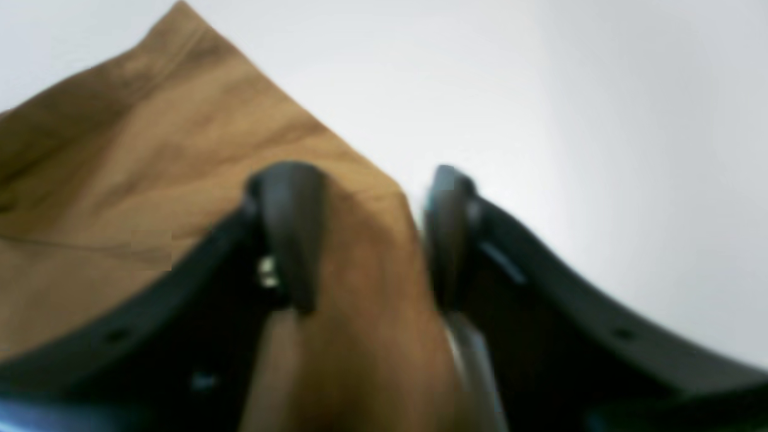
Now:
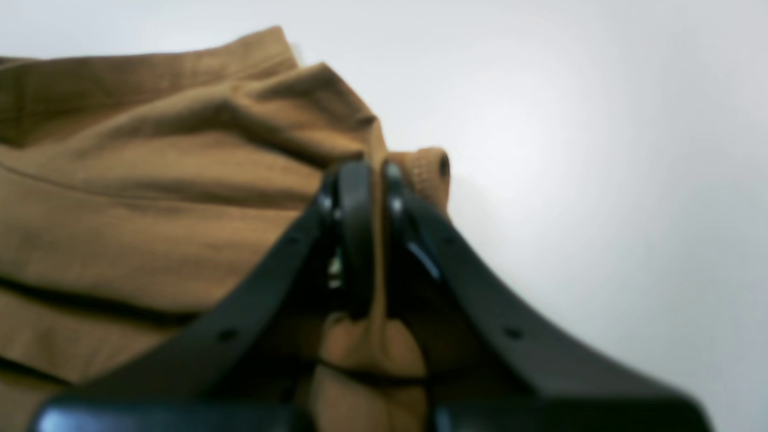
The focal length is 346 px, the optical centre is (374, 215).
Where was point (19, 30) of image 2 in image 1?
out of view
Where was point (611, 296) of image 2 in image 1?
out of view
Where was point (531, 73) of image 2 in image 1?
out of view
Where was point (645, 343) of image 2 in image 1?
out of view
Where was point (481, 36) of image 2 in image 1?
out of view
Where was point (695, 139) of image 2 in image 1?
out of view
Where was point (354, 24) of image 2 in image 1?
out of view
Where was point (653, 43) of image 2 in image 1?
out of view
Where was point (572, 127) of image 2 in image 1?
out of view
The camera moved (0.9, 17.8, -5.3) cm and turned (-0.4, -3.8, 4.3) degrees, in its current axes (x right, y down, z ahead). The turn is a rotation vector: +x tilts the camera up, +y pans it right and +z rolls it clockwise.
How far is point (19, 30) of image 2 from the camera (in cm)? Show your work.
Same point in image 1: out of view, so can't triangulate
Depth ~ 22.0 cm
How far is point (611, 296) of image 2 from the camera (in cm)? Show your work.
Same point in image 1: out of view, so can't triangulate
Depth ~ 12.0 cm
